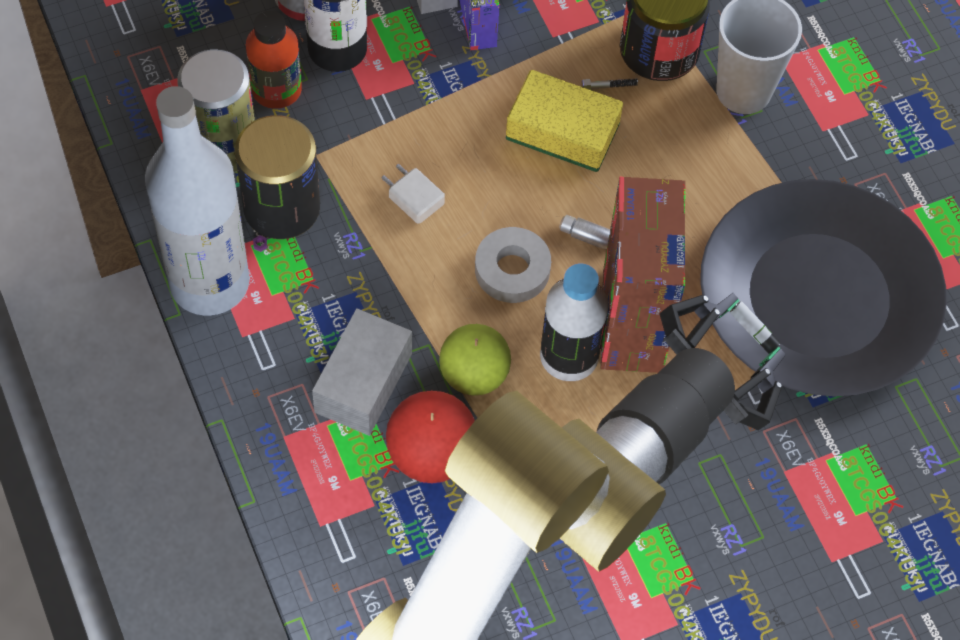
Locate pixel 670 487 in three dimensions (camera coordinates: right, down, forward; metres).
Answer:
(0.172, 0.151, 1.780)

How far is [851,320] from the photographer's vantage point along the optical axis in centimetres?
185.9

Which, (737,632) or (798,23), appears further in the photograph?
(798,23)

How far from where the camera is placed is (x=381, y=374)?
1772mm

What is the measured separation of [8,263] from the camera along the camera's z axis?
2754 mm

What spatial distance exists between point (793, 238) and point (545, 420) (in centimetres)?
58.8

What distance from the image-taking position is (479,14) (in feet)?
6.373

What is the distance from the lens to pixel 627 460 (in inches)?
58.13

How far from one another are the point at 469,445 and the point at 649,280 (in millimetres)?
364

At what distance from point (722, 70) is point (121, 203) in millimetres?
597

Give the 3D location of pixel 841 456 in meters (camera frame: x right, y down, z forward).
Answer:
(0.330, 0.125, 1.799)

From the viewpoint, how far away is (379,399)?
1773 millimetres

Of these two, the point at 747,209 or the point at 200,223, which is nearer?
the point at 200,223

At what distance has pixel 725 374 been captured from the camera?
1601 millimetres

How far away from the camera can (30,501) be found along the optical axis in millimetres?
1264

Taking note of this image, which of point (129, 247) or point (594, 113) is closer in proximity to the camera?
point (594, 113)

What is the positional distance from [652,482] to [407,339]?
1.280ft

